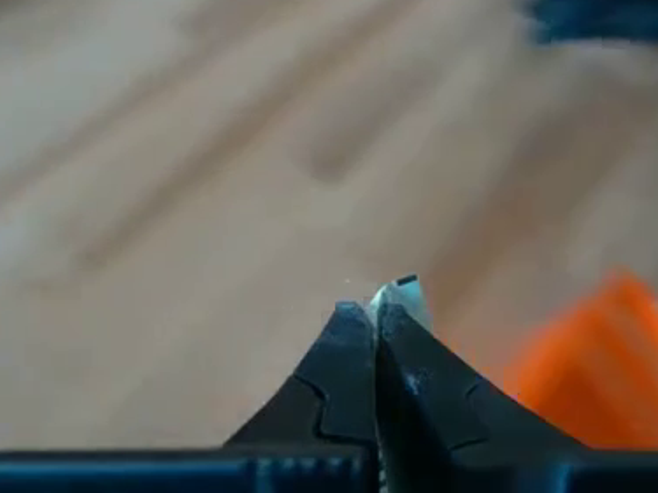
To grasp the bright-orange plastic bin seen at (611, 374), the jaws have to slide right.
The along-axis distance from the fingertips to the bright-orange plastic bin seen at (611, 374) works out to 14.9cm.
